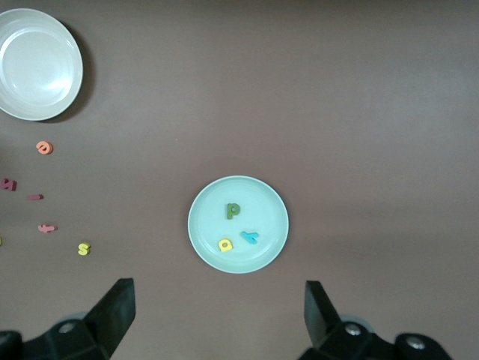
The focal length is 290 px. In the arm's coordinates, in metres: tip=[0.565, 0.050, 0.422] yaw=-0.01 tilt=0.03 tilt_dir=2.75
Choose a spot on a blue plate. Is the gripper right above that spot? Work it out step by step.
Blue plate: pixel (238, 224)
Where the gripper would land: (239, 189)
Offset right in the picture ≈ -0.004 m
Offset up in the picture ≈ -0.072 m
Picture right, in the arm's axes = (cos(yaw), sin(yaw)) = (cos(-0.01), sin(-0.01)) = (1.000, -0.010)
Picture up, in the arm's axes = (-sin(yaw), cos(yaw)) = (0.010, 1.000)
Move = offset right × picture right + offset up × picture up = -0.004 × (1.000, -0.010) + (-0.072) × (0.010, 1.000) = (-0.005, -0.072) m
Target = tip + move = (0.565, 0.050) + (-0.005, -0.072) = (0.560, -0.022) m
Distance to move = √((-0.005)² + (-0.072)²) = 0.072 m
Lined up (within 0.02 m)? 0.072 ≥ 0.02, so no
